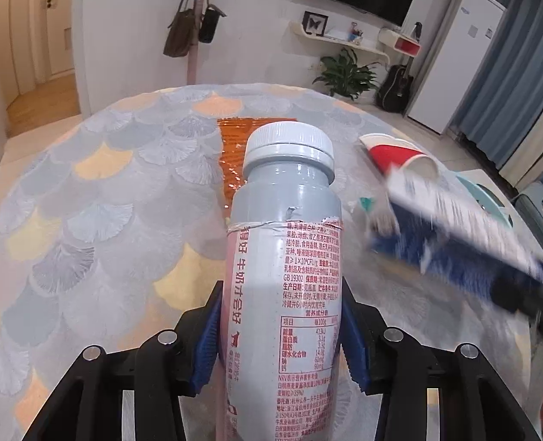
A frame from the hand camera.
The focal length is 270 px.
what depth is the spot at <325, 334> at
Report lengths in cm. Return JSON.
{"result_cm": 8.7}
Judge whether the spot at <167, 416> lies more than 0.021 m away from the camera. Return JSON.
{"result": true}
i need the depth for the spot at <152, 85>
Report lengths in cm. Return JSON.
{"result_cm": 141.0}
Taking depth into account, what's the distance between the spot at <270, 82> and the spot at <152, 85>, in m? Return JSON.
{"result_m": 0.857}
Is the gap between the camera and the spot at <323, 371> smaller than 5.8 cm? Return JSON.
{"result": false}
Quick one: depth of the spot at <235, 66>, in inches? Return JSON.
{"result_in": 61.4}
